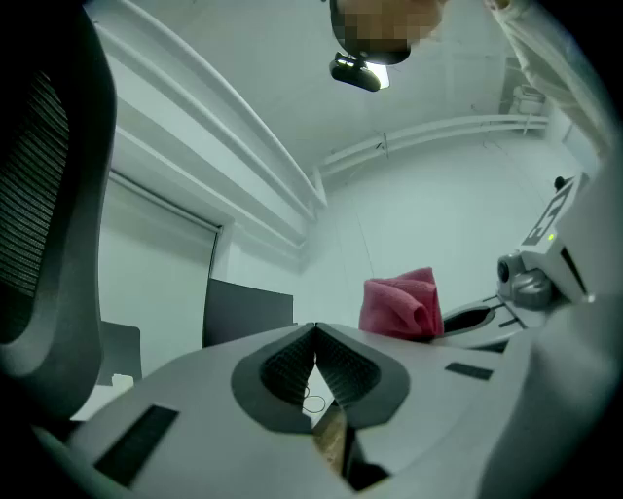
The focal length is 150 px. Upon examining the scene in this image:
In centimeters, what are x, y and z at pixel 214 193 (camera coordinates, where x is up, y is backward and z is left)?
(40.3, -90.0, 68.7)

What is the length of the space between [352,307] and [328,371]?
1.382 m

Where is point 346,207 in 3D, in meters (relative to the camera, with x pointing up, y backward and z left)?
(0.512, -1.688, -0.417)

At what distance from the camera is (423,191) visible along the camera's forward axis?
4.158 ft

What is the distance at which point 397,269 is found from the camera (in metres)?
1.225

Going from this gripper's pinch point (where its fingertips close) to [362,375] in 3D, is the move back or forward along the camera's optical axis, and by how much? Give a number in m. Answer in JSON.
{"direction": "back", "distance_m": 0.052}

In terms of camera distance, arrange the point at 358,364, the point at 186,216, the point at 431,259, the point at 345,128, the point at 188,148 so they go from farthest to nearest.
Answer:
the point at 345,128, the point at 431,259, the point at 186,216, the point at 188,148, the point at 358,364

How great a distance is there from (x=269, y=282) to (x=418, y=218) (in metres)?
1.530

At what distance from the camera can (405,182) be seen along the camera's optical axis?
4.574 ft

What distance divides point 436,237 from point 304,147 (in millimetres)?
1765

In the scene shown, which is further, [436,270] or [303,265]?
[303,265]

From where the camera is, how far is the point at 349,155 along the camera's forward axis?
5.412 feet

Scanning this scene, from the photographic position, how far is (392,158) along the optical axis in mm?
1548

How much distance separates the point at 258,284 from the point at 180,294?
1.836ft

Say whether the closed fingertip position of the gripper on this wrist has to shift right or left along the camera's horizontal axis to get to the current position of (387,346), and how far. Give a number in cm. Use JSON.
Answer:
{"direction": "right", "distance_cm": 3.5}

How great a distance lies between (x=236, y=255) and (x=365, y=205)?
140.3 cm

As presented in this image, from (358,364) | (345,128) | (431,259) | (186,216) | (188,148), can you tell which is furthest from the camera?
(345,128)

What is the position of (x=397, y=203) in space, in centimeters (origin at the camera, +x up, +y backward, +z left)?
(49.4, -138.3, -91.4)

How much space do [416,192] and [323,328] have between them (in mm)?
1771

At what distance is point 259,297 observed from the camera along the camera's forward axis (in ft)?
2.143

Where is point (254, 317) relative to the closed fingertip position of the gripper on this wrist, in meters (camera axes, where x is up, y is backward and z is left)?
(-0.249, -0.492, 0.262)

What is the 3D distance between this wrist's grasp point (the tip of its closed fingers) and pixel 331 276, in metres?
1.446

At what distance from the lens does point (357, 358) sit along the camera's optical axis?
2.49 inches

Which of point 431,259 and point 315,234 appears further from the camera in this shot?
point 315,234

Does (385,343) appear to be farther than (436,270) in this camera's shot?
No

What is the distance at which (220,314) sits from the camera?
449mm

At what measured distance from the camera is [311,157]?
172.7 cm
